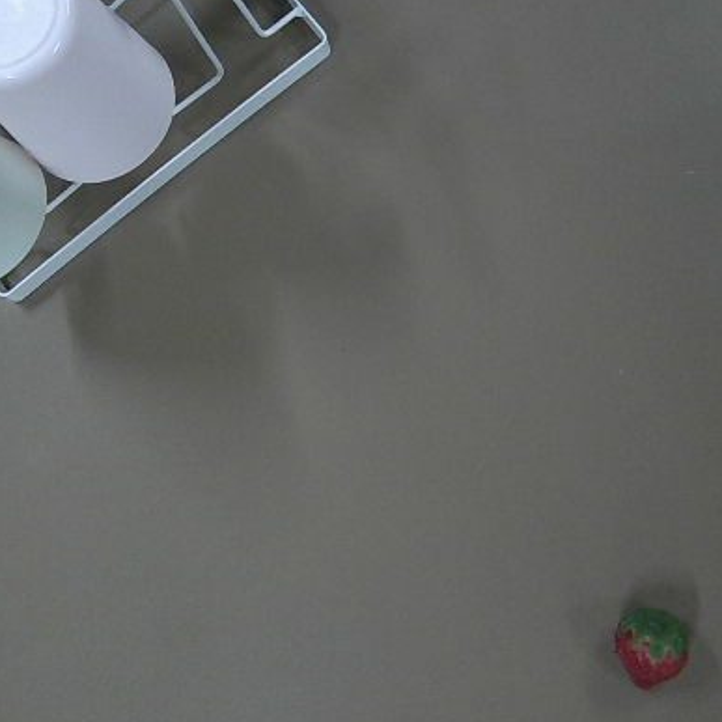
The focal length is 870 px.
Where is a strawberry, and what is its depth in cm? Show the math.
Pixel: (652, 637)
Edges: (622, 658), (686, 626)
Size in the image = sqrt((686 - 622)**2 + (658 - 626)**2) = 72 px
Real size ~ 3.2 cm
Depth = focal length * real size / size in the image = 870 * 3.2 / 72 = 38.7 cm
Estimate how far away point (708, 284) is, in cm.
43.1
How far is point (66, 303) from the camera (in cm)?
47.2
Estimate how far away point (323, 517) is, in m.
0.432
